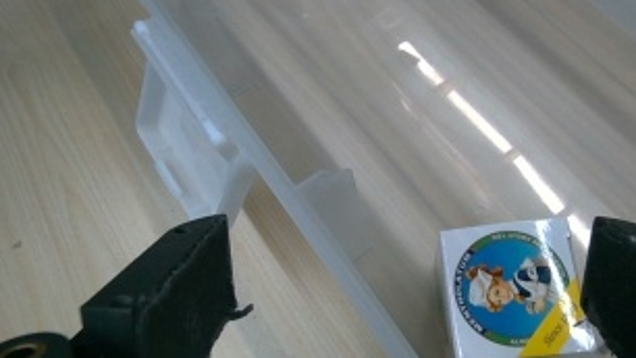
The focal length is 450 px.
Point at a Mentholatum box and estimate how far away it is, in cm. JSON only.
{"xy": [512, 311], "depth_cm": 14.6}
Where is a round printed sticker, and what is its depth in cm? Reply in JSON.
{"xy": [512, 277], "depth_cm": 14.9}
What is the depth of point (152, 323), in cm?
6.5
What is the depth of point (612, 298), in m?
0.09
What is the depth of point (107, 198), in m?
0.25
